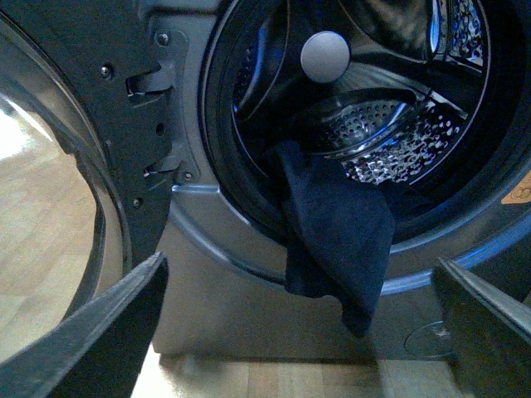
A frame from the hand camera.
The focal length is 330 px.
Left or right: which way must the jaws travel to line up with the garment seen at (340, 217)? Tell me briefly. The lateral correction needed for the garment seen at (340, 217) is to the right.
